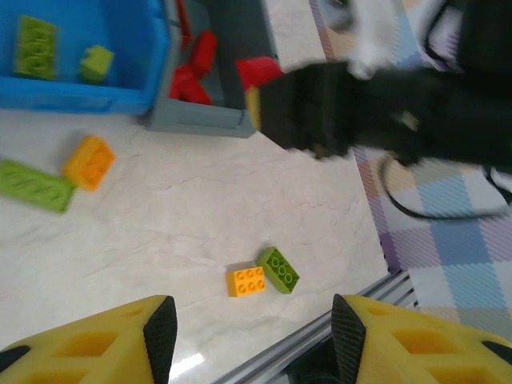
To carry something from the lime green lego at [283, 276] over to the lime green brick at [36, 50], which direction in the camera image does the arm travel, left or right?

left

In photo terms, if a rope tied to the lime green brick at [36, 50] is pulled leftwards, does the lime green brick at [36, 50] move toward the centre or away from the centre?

away from the centre

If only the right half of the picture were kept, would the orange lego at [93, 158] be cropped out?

yes

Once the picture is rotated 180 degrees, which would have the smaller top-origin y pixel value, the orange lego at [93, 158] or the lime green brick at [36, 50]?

the orange lego

